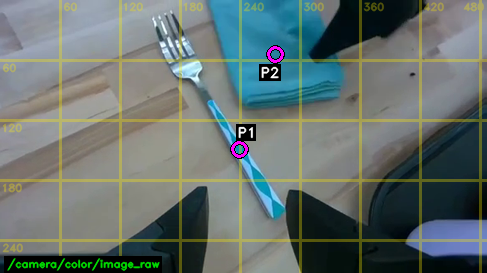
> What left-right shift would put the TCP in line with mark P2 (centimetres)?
Right: 4.2 centimeters
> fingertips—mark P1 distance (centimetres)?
Roughly 13.6 centimeters
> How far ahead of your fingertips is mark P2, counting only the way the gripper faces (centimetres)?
Roughly 19.2 centimeters
